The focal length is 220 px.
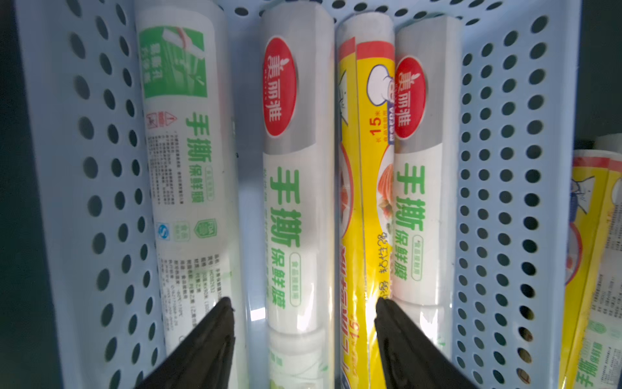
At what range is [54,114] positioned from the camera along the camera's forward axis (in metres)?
0.077

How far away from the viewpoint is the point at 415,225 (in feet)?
0.509

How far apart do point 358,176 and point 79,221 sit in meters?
0.140

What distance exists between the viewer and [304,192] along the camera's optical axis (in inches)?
5.06

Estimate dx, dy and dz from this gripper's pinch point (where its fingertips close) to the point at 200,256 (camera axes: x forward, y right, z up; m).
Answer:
(0.024, -0.058, 0.016)

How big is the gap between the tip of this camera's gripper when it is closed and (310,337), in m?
0.054

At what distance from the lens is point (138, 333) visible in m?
0.114

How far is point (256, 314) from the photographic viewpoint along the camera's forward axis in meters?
0.176

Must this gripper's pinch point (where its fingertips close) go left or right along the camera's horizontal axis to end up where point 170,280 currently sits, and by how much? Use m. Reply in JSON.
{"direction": "left", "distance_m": 0.074}

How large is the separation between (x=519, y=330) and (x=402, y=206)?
0.114 metres

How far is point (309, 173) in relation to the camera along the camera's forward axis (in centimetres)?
12.8

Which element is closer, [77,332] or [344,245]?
[77,332]

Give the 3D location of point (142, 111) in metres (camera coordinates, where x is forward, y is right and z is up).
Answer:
(0.128, -0.097, 0.042)

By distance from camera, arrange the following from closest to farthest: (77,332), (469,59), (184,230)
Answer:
(77,332) < (184,230) < (469,59)

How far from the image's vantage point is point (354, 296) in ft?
0.509

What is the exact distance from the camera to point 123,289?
0.105 metres

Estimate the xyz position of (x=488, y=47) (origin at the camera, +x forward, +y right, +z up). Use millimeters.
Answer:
(159, 132, 97)

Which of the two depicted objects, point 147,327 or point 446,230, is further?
point 446,230

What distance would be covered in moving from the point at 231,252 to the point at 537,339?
8.01 inches

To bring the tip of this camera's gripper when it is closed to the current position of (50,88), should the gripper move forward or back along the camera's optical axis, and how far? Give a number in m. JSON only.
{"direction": "back", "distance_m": 0.020}

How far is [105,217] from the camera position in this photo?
9.6 cm

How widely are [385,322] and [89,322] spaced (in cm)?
11.9

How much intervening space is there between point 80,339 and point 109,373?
0.023 m

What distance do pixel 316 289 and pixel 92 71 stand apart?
14.9 centimetres

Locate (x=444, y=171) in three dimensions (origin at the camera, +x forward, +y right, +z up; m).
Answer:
(0.153, 0.096, 0.011)

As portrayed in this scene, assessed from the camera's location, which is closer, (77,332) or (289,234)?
(77,332)

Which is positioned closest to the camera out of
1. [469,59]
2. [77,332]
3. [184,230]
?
[77,332]
